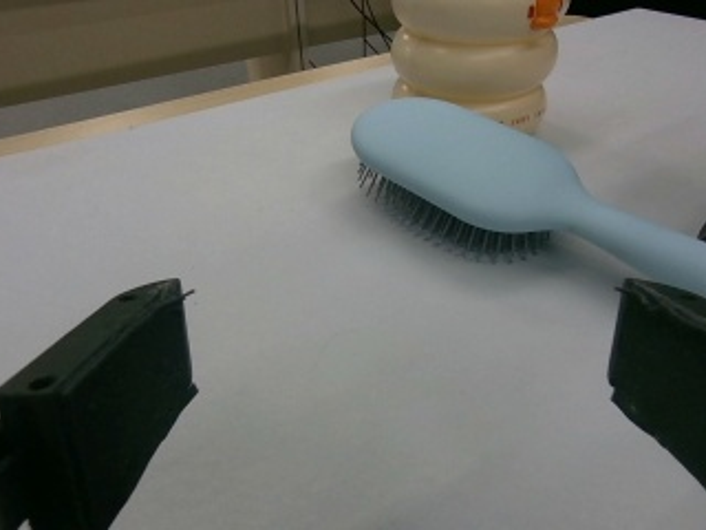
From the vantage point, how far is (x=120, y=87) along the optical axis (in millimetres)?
1501

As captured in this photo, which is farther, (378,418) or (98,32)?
(98,32)

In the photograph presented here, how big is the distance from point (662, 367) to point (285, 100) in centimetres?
36.9

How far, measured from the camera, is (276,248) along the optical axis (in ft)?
0.802

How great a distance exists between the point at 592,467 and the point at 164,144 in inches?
12.71

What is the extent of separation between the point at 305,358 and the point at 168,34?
5.228ft

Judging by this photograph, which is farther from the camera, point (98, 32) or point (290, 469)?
point (98, 32)

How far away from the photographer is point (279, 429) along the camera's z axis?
0.541 ft

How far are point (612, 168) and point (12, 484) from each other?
1.045 feet

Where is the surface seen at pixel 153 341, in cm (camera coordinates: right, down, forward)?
(-3.2, 1.2, 7.6)

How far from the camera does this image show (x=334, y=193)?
28.2cm

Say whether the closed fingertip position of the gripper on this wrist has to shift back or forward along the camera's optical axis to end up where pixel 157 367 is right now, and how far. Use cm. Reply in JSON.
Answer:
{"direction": "back", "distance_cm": 3.6}

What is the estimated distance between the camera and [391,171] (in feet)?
0.769

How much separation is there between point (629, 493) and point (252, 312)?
152 millimetres

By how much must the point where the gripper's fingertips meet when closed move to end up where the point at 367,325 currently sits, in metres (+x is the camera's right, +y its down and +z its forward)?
(-0.006, 0.018, 0.087)

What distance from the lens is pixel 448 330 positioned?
0.196 meters

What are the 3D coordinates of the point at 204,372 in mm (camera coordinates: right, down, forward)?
(-57, 41, 185)

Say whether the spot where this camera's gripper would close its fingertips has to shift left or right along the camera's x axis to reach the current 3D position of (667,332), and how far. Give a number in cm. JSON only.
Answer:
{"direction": "right", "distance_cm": 3.9}

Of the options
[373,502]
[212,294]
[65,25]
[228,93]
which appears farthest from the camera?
[65,25]

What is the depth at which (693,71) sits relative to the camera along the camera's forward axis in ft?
1.344

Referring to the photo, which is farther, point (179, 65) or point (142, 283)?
point (179, 65)

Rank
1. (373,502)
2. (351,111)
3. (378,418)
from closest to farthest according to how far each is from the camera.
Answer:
(373,502), (378,418), (351,111)

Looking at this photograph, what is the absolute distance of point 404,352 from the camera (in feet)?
0.619

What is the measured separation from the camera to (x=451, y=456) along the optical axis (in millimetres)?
155

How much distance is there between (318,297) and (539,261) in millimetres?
106

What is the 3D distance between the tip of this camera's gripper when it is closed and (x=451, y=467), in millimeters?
71

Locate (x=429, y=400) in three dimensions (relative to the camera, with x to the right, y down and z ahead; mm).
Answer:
(27, 49, 171)
